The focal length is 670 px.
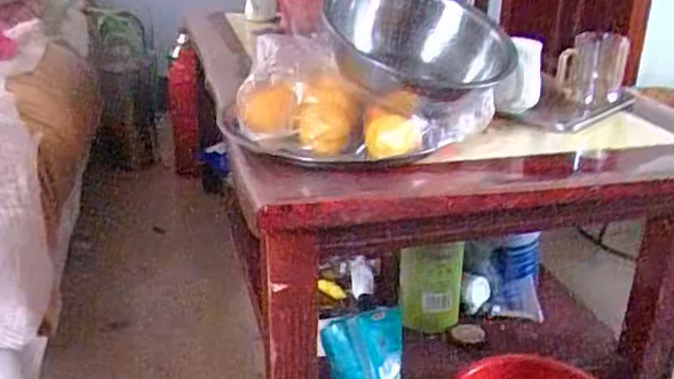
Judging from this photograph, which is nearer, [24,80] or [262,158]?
[262,158]

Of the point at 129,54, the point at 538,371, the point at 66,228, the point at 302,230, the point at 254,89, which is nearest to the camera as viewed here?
the point at 302,230

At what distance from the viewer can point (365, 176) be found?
2.364 ft

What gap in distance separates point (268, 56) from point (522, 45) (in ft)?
1.39

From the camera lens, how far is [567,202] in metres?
0.77

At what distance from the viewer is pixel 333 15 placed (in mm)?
874

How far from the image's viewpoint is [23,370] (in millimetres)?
804

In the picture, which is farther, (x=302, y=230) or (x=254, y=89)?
(x=254, y=89)

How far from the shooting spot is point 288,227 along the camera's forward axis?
0.70m

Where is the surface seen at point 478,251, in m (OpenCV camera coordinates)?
(0.235, 0.103, 1.110)

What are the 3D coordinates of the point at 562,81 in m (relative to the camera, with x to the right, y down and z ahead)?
(0.352, -0.168, 1.053)

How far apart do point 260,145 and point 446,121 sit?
0.725 ft

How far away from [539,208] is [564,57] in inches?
14.20

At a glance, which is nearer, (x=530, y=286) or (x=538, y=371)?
(x=538, y=371)

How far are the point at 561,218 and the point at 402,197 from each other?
21.3cm

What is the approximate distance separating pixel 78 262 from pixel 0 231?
0.40m

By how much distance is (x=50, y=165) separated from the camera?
112.9 cm

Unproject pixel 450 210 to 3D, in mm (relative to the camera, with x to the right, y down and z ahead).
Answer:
(123, 22, 727)

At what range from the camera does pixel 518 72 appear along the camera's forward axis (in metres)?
0.95

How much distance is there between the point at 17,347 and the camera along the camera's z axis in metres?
0.80

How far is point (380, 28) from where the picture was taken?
90.8cm

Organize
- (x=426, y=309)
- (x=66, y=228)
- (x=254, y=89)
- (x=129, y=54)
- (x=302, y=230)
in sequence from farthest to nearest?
(x=129, y=54)
(x=66, y=228)
(x=426, y=309)
(x=254, y=89)
(x=302, y=230)

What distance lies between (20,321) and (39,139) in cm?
39.3
